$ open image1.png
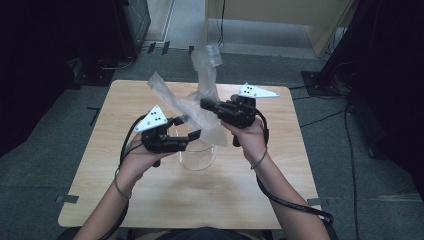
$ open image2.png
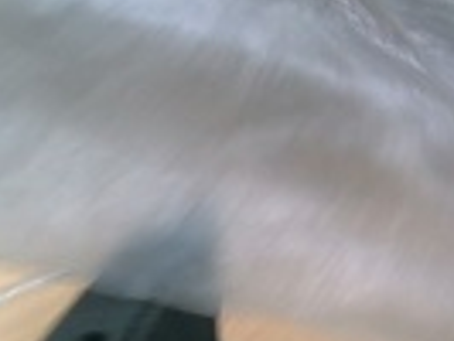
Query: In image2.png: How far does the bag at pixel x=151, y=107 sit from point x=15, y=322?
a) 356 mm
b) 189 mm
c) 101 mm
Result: a
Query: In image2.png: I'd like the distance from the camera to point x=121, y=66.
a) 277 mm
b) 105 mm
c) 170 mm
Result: b
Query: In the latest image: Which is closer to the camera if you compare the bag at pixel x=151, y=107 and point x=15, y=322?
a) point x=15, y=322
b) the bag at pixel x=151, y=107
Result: b
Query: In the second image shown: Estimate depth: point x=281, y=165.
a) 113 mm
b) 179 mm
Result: a
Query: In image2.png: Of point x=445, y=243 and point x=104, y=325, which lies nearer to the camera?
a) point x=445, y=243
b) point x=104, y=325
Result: b
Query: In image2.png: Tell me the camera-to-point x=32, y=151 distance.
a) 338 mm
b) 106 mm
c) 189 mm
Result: b
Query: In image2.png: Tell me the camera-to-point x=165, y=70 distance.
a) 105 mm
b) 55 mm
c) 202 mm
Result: a
